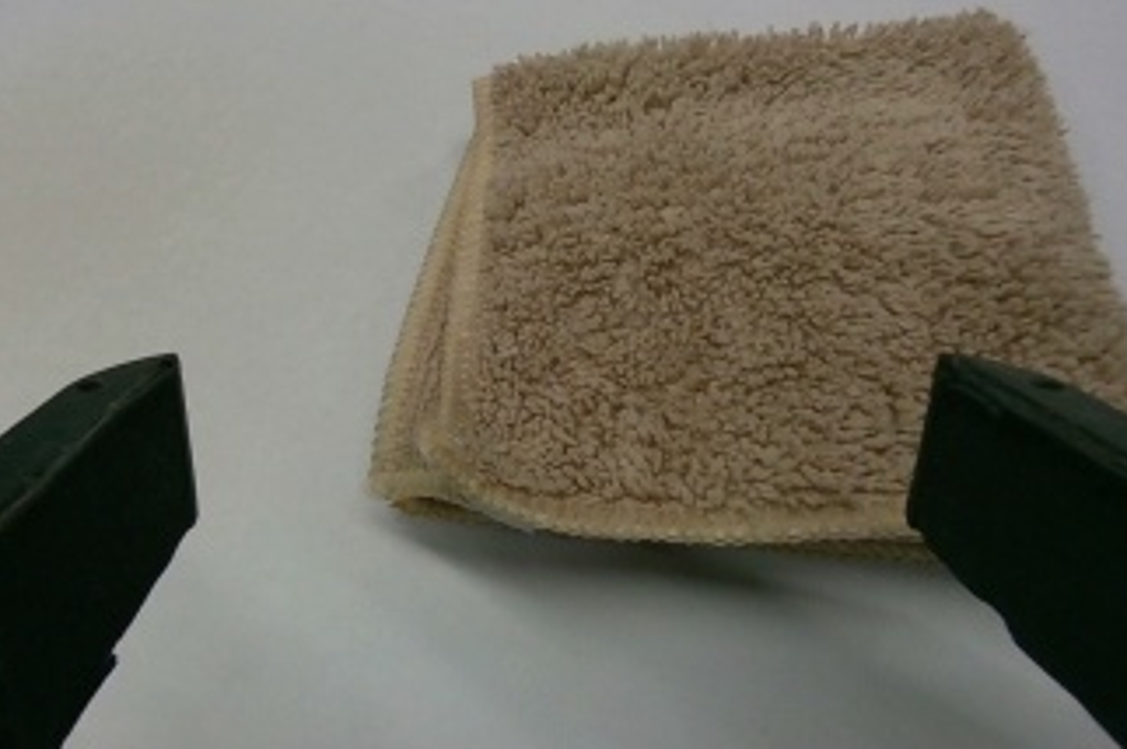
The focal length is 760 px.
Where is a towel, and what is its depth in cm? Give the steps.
Pixel: (768, 278)
Edge pixels: (405, 327), (1110, 270)
Span in pixels = √((1110 - 405)² + (327 - 270)²) = 707 px
Actual span ≈ 13.3 cm
Distance from the camera = focal length × actual span / span in pixels = 760 × 13.3 / 707 = 14.3 cm
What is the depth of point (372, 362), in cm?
17.4
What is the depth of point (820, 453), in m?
0.13
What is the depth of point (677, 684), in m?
0.12
